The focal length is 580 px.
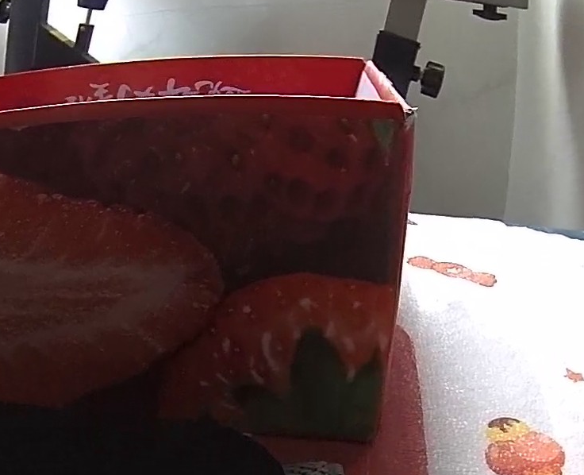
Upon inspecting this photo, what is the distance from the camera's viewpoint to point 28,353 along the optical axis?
21.7cm

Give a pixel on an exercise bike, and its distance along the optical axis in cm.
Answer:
(30, 17), 87.0 cm

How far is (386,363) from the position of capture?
0.682 ft

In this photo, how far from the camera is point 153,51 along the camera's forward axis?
115.4cm

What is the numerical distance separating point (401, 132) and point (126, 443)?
0.121 m

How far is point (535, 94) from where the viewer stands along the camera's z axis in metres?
0.931

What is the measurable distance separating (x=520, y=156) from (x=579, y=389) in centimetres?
86.7

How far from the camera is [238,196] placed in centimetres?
18.8

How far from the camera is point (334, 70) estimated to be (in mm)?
386

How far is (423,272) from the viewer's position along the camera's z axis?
374mm

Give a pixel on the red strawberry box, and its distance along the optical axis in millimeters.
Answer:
(90, 262), 200 millimeters

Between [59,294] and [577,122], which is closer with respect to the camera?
[59,294]

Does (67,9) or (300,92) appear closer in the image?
(300,92)

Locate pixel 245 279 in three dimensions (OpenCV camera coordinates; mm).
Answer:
(-16, 14, 198)

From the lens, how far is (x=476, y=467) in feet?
0.685

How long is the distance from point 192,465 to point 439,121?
1.073 m

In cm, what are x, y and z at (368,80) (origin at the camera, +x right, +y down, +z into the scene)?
(4.4, -8.9, 32.5)

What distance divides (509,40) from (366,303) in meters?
1.023

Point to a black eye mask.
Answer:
[74,469]

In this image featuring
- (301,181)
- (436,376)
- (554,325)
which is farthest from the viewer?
(554,325)
